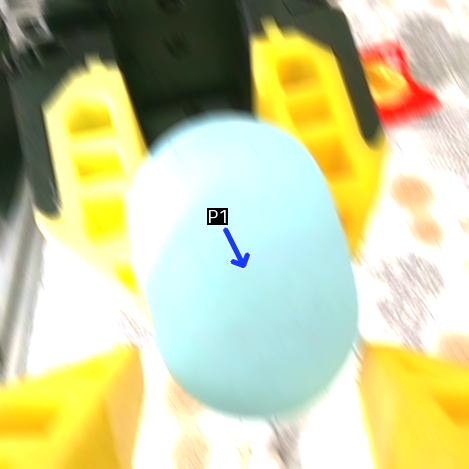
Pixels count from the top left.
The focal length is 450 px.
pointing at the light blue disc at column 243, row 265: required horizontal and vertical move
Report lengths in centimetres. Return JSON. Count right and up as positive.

{"right_cm": -0.2, "up_cm": 2.5}

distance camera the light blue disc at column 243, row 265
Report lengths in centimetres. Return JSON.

{"estimate_cm": 8.2}

